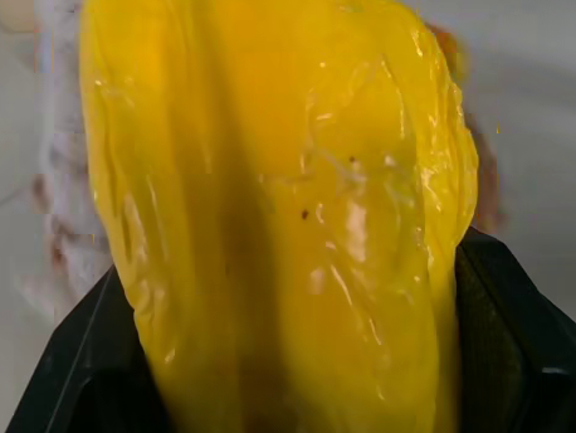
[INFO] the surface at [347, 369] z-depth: 58 mm
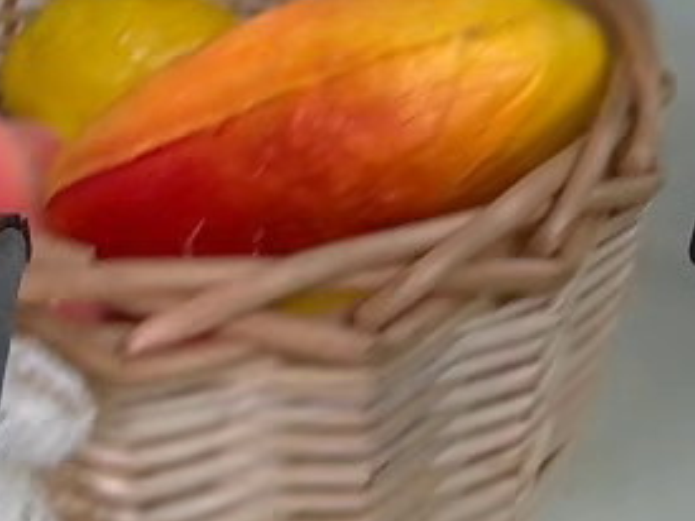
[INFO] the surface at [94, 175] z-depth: 189 mm
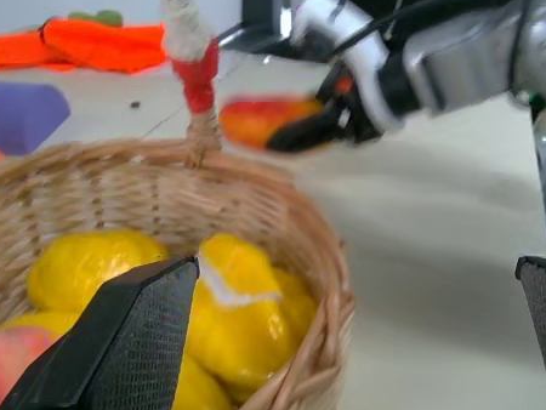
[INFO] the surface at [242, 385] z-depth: 201 mm
